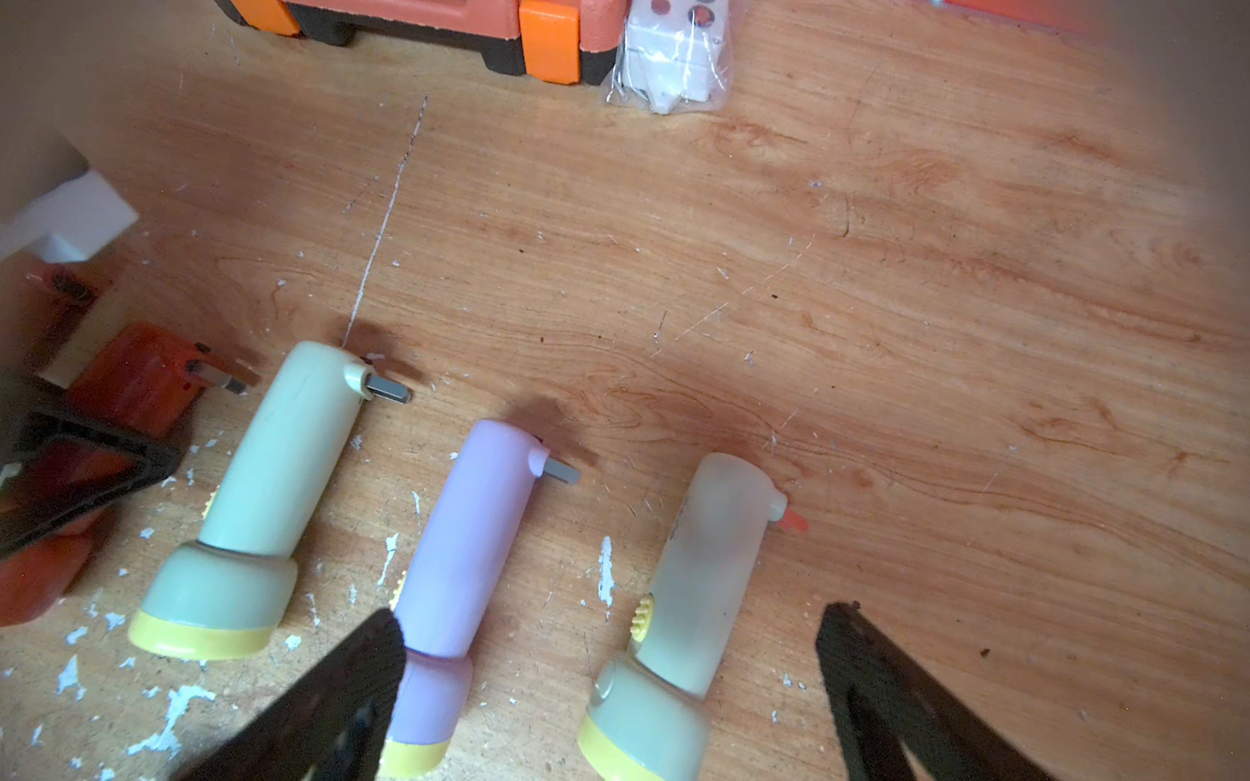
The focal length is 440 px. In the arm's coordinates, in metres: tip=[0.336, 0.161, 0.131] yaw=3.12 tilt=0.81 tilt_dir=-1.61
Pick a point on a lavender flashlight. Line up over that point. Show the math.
Lavender flashlight: pixel (505, 459)
Spot straight below the gripper: (608, 585)
Gap right in the image ≈ -0.046 m
Gap up in the image ≈ 0.049 m
Image right, in the arm's axes = (cos(yaw), sin(yaw)) = (cos(3.12), sin(3.12)) = (-1.000, 0.022)
Image up, in the arm's axes = (-sin(yaw), cos(yaw)) = (-0.022, -1.000)
Move = gap right * image right + gap up * image up = -0.046 * (-1.000, 0.022) + 0.049 * (-0.022, -1.000) = (0.045, -0.050) m
Goal = tip + move = (0.336, 0.161) + (0.045, -0.050) = (0.381, 0.111) m
Length of the move = sqrt(0.045^2 + (-0.050)^2) = 0.067 m
Lined up to begin with (within 0.02 m)? 0.067 >= 0.02, so no
